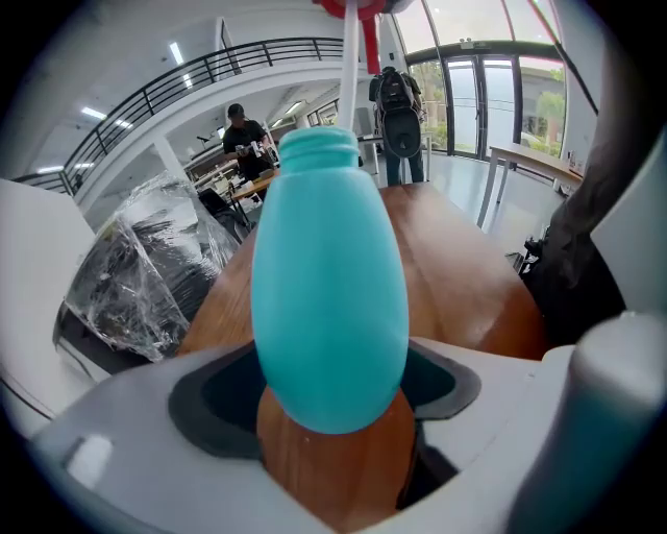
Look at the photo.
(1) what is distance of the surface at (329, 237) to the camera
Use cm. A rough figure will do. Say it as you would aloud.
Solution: Five centimetres.
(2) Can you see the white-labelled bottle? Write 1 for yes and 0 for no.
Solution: 0
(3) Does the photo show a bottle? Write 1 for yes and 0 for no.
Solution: 1
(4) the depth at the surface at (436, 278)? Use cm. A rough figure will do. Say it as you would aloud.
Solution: Twenty centimetres.
